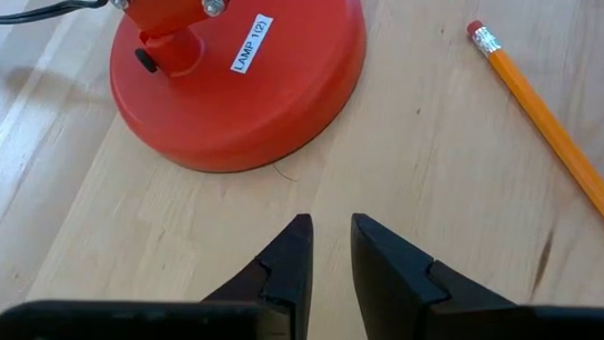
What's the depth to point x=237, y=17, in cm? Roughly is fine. 19 centimetres.
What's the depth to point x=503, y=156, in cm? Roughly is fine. 16 centimetres.
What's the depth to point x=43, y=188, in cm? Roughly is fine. 22 centimetres.
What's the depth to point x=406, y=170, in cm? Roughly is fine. 17 centimetres.
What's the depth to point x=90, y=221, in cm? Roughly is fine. 20 centimetres.
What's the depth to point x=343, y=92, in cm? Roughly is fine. 18 centimetres.
